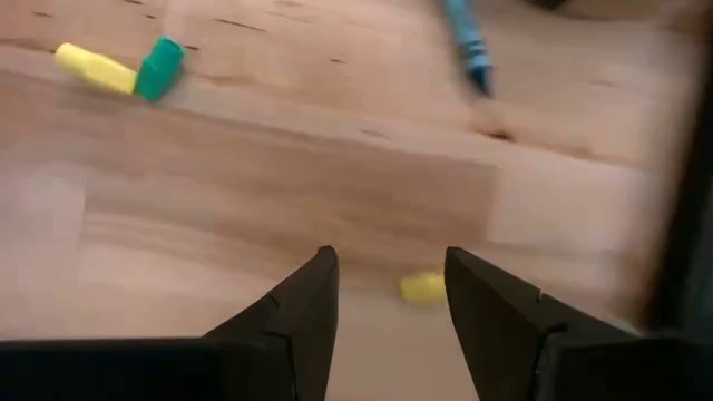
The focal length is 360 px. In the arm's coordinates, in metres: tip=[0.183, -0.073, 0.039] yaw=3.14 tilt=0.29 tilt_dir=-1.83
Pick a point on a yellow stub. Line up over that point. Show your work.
Yellow stub: pixel (421, 286)
Going straight down, the gripper lands at: (378, 233)
Error right in the image ≈ 0.020 m
Error up in the image ≈ -0.025 m
Image right, in the arm's axes = (cos(yaw), sin(yaw)) = (cos(3.14), sin(3.14)) = (-1.000, 0.002)
Image up, in the arm's axes = (-sin(yaw), cos(yaw)) = (-0.002, -1.000)
Move = error right * image right + error up * image up = 0.020 * (-1.000, 0.002) + (-0.025) * (-0.002, -1.000) = (-0.020, 0.025) m
Target = tip + move = (0.183, -0.073) + (-0.020, 0.025) = (0.163, -0.048) m
Distance to move = sqrt((-0.020)^2 + 0.025^2) = 0.032 m
Already lined up (within 0.02 m)? 0.032 >= 0.02, so no
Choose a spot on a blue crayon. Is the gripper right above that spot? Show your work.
Blue crayon: pixel (466, 41)
Going straight down, the gripper lands at: (378, 233)
Error right in the image ≈ 0.037 m
Error up in the image ≈ 0.083 m
Image right, in the arm's axes = (cos(yaw), sin(yaw)) = (cos(3.14), sin(3.14)) = (-1.000, 0.002)
Image up, in the arm's axes = (-sin(yaw), cos(yaw)) = (-0.002, -1.000)
Move = error right * image right + error up * image up = 0.037 * (-1.000, 0.002) + 0.083 * (-0.002, -1.000) = (-0.037, -0.083) m
Target = tip + move = (0.183, -0.073) + (-0.037, -0.083) = (0.146, -0.156) m
Distance to move = sqrt((-0.037)^2 + (-0.083)^2) = 0.091 m
Lined up (within 0.02 m)? 0.091 >= 0.02, so no
